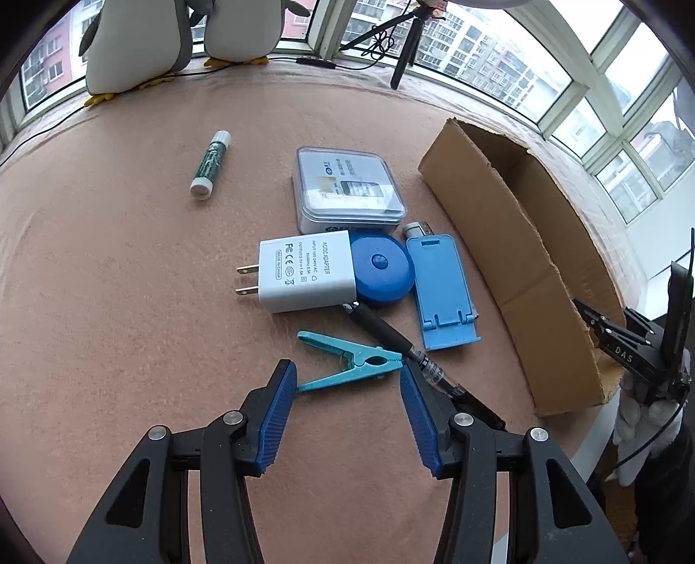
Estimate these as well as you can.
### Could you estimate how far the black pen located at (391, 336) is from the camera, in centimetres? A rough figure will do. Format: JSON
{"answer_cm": 14}

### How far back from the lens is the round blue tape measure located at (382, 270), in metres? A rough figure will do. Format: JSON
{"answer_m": 0.16}

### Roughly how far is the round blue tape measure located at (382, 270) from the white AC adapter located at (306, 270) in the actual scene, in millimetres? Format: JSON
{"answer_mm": 51}

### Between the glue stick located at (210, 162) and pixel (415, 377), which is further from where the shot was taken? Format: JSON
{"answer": "glue stick located at (210, 162)"}

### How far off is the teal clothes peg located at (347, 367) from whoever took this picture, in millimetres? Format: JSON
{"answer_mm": 138}

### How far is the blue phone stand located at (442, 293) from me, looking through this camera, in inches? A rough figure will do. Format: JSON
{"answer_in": 6}

